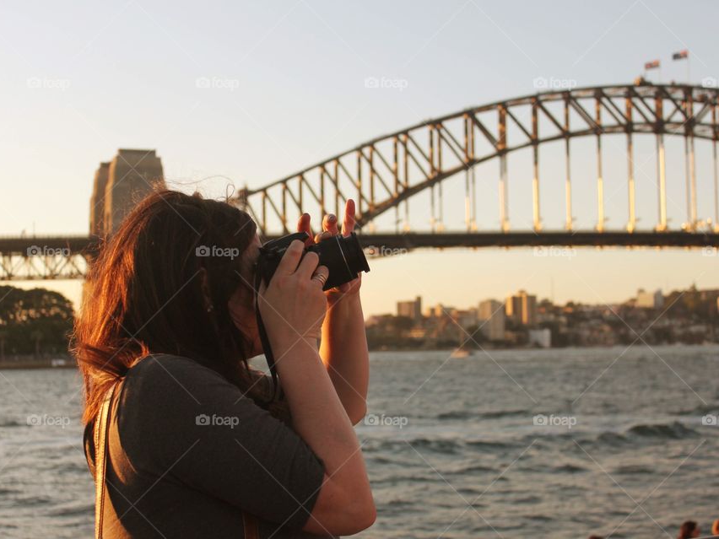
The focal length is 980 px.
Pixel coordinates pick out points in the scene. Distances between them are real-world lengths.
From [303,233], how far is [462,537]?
12.3m

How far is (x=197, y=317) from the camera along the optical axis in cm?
157

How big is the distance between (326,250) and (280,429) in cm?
38

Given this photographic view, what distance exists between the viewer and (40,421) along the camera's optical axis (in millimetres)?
33144

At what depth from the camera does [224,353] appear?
159 cm

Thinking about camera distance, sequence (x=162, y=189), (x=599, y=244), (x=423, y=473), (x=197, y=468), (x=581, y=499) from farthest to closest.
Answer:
(x=599, y=244), (x=423, y=473), (x=581, y=499), (x=162, y=189), (x=197, y=468)

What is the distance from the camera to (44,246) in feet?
132

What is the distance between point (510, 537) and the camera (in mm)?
13323

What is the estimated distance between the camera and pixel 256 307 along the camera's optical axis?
5.22 ft

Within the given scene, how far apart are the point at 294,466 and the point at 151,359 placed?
266 millimetres

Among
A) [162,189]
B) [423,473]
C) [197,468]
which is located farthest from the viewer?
[423,473]

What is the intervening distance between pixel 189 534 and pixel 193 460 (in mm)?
119

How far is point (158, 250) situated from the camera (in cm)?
159

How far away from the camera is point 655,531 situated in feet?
43.7

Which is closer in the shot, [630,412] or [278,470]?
[278,470]

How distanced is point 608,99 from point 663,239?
25.6 feet

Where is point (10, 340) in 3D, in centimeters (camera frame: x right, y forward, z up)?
(-1351, 3814, -275)

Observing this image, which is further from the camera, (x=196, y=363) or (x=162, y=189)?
(x=162, y=189)

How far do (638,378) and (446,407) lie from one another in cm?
2917

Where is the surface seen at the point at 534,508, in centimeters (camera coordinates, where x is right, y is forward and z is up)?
(279, 1559, -380)

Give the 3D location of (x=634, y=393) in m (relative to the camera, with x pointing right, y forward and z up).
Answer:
(13.75, 48.99, -6.21)

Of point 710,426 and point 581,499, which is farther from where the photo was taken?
point 710,426

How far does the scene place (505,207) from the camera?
1799 inches
